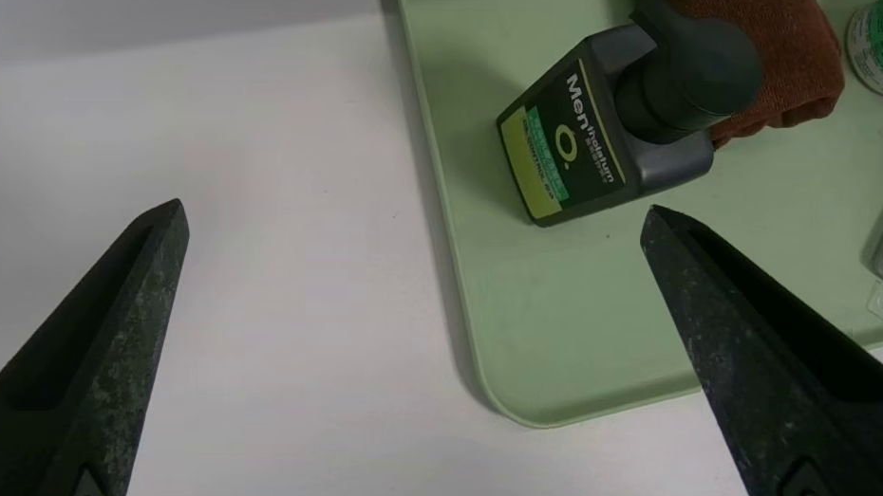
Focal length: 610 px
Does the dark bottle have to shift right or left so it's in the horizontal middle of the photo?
Left.
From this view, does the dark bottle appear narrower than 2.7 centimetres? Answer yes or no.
No.
